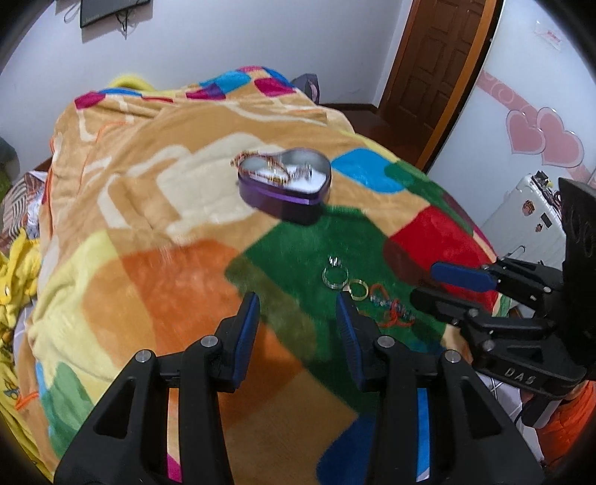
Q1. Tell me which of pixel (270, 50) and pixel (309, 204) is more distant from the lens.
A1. pixel (270, 50)

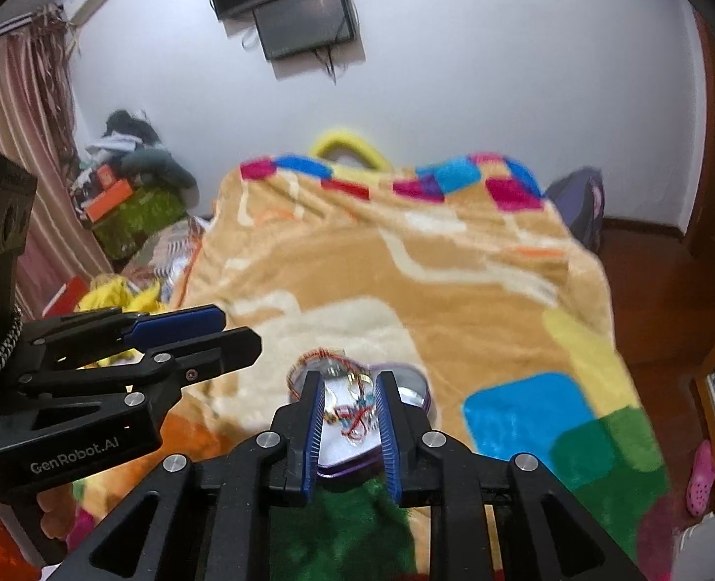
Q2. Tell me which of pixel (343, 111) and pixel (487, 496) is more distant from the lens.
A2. pixel (343, 111)

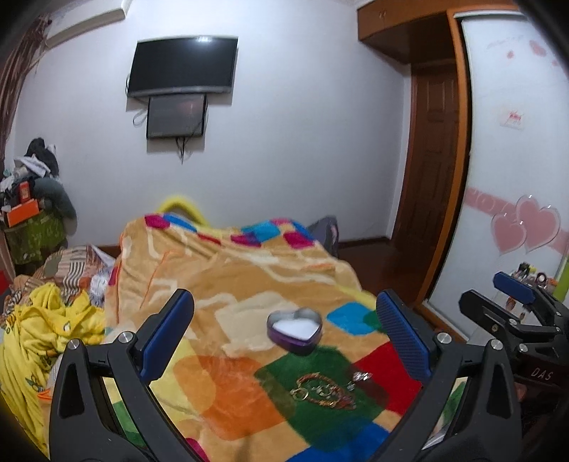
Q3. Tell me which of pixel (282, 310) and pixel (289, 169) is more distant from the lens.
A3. pixel (289, 169)

